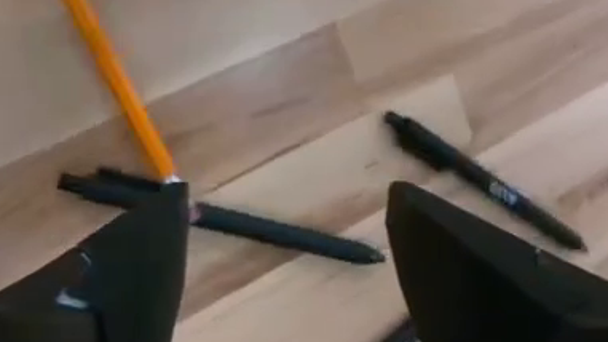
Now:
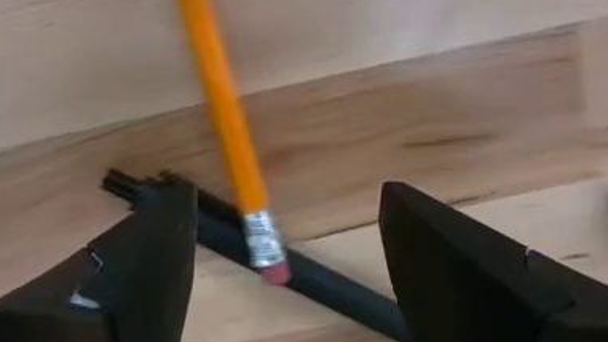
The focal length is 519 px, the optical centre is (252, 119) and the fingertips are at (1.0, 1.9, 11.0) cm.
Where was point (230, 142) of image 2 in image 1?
[143, 136]
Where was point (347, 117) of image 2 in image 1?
[214, 105]
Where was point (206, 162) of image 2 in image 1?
[128, 154]
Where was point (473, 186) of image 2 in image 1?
[301, 133]
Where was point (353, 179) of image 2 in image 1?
[228, 145]
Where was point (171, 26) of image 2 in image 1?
[86, 66]
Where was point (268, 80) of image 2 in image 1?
[160, 90]
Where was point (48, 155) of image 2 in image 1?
[12, 175]
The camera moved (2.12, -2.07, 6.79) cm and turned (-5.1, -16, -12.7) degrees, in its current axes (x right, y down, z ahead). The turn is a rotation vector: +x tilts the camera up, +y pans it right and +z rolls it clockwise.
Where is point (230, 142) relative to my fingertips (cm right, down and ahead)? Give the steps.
Same point in image 1: (143, 136)
Lens distortion: small
With the camera's turn undone = (143, 136) rotated by (5.1, 16, 12.7) degrees = (292, 82)
Disparity in x = 292 - 230 = 62 px
Pixels from centre = 292 - 252 = 40 px
Depth = (focal length * move right - pixels from centre * move ahead) / disparity = (519 * 2.12 - 40 * 6.79) / 62 = (1100.28 - 271.6) / 62 = 828.68 / 62 = 13.4 cm
Right of the camera = (x - centre x) * depth / focal length = (230 - 252) * 13.4 / 519 = -0.6 cm
Down from the camera = (y - centre y) * depth / focal length = (142 - 119) * 13.4 / 519 = 0.6 cm
From the fingertips = (right, down, depth) - fingertips = (-0.6, 0.6, 13.4) - (1.0, 1.9, 11.0) = (-1.6, -1.3, 2.4) cm
Would closing now pinch that exact spot? no
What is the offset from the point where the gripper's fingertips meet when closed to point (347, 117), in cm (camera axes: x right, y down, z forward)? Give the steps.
Same point in image 1: (214, 105)
Lens distortion: small
With the camera's turn undone = (214, 105) rotated by (5.1, 16, 12.7) degrees = (369, 66)
Disparity in y = 66 - 117 = -51 px
Pixels from centre = 66 - 119 = -53 px
Depth = (focal length * move down - pixels from centre * move ahead) / disparity = (519 * (-2.07) - (-53) * 6.79) / (-51) = (-1074.33 - (-359.87)) / (-51) = -714.46 / (-51) = 14.0 cm
Right of the camera = (x - centre x) * depth / focal length = (347 - 252) * 14.0 / 519 = 2.6 cm
Down from the camera = (y - centre y) * depth / focal length = (117 - 119) * 14.0 / 519 = -0.1 cm
From the fingertips = (right, down, depth) - fingertips = (2.6, -0.1, 14.0) - (1.0, 1.9, 11.0) = (1.6, -2.0, 3.0) cm
Would closing now pinch that exact spot? no
